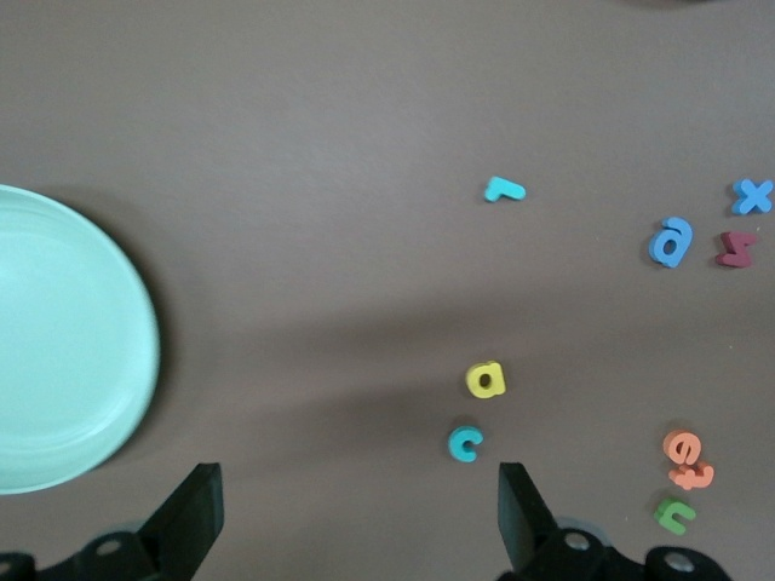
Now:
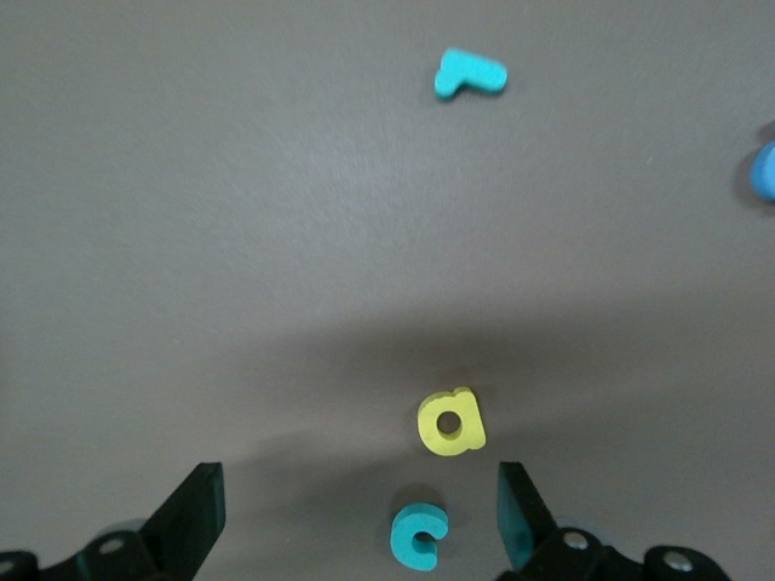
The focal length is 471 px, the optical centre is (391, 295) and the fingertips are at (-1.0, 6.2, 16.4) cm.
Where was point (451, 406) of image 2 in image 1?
[486, 370]
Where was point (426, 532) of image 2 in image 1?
[470, 440]
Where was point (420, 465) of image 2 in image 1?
[467, 403]
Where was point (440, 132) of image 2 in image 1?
[486, 219]
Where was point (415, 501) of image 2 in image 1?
[463, 424]
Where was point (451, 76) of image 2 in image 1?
[495, 191]
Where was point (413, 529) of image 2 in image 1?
[462, 439]
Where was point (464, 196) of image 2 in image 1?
[496, 253]
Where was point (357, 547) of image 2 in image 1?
[426, 449]
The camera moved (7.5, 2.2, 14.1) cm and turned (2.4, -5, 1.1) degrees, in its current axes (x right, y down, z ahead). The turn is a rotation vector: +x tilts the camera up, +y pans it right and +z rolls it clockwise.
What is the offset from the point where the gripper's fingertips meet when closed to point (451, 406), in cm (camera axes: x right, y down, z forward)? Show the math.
Same point in image 1: (486, 370)
Lens distortion: small
Without the rotation = (486, 370) rotated by (-2.4, 5, -1.1) degrees = (532, 390)
Parallax in x = 532 − 451 = 81 px
Pixels from centre = 532 − 391 = 141 px
Depth = (focal length × move right − pixels from centre × move ahead) ÷ parallax = (471 × 7.5 − 141 × 14.1) ÷ 81 = (3532.5 − 1988.1) ÷ 81 = 1544.4 ÷ 81 = 19.1 cm
Right of the camera = (x − centre x) × depth ÷ focal length = (451 − 391) × 19.1 ÷ 471 = 2.4 cm
Down from the camera = (y − centre y) × depth ÷ focal length = (406 − 295) × 19.1 ÷ 471 = 4.5 cm
From the fingertips = (right, down, depth) − fingertips = (2.4, 4.5, 19.1) − (-1.0, 6.2, 16.4) = (3.4, -1.7, 2.7) cm
Is that point where the fingertips would close? no
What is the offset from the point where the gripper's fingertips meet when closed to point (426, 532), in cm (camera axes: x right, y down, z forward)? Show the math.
Same point in image 1: (470, 440)
Lens distortion: small
Without the rotation = (470, 440) rotated by (-2.4, 5, -1.1) degrees = (518, 463)
Parallax in x = 518 − 426 = 92 px
Pixels from centre = 518 − 391 = 127 px
Depth = (focal length × move right − pixels from centre × move ahead) ÷ parallax = (471 × 7.5 − 127 × 14.1) ÷ 92 = (3532.5 − 1790.7) ÷ 92 = 1741.8 ÷ 92 = 18.9 cm
Right of the camera = (x − centre x) × depth ÷ focal length = (426 − 391) × 18.9 ÷ 471 = 1.4 cm
Down from the camera = (y − centre y) × depth ÷ focal length = (532 − 295) × 18.9 ÷ 471 = 9.5 cm
From the fingertips = (right, down, depth) − fingertips = (1.4, 9.5, 18.9) − (-1.0, 6.2, 16.4) = (2.4, 3.3, 2.5) cm
Is that point where the fingertips would close? no
